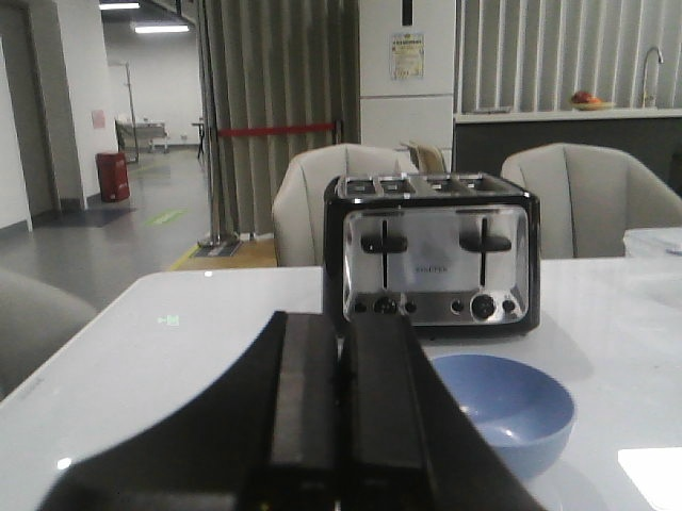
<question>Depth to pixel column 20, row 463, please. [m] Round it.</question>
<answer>0.44m</answer>
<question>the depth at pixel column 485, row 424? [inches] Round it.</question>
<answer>18in</answer>
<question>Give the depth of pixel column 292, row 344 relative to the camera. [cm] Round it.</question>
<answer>10cm</answer>
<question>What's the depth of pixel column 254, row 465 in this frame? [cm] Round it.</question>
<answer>7cm</answer>
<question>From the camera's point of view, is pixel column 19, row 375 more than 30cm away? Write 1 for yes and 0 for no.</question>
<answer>1</answer>
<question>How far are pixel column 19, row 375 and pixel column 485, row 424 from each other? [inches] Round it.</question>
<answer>21in</answer>
